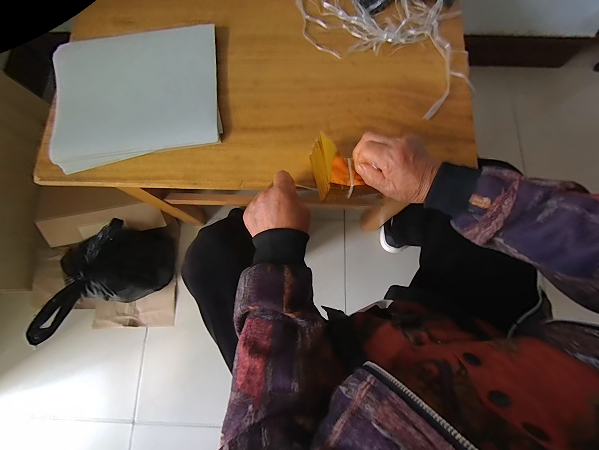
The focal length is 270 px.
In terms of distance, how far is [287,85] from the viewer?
43.1 centimetres

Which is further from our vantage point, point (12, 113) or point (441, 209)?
point (12, 113)

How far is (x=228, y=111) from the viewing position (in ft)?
1.38

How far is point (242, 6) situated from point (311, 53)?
152mm

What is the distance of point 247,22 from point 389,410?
56.7 centimetres

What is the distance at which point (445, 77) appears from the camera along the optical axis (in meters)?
0.42

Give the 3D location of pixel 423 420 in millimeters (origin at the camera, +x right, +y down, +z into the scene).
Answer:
(76, 120, 163)

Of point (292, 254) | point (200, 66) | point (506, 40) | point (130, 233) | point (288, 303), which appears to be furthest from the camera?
point (506, 40)

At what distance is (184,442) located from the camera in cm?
83.3

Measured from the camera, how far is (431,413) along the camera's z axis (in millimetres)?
164

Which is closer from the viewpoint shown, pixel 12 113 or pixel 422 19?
pixel 422 19

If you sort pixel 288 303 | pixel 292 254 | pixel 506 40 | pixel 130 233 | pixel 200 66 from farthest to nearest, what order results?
pixel 506 40 → pixel 130 233 → pixel 200 66 → pixel 292 254 → pixel 288 303

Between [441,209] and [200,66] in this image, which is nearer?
[441,209]

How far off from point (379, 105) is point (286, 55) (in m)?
0.18

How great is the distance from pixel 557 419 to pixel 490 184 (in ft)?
0.68

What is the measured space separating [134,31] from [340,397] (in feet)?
1.98

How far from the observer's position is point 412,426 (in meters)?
0.16

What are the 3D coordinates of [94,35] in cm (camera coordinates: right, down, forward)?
(-34.8, -32.1, 45.1)

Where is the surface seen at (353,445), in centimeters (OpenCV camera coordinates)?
(3.6, 14.5, 17.5)

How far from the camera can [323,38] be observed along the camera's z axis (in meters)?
0.44

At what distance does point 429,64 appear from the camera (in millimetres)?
434

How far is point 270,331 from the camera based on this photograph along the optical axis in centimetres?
27.4

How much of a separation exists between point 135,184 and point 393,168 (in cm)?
36.9
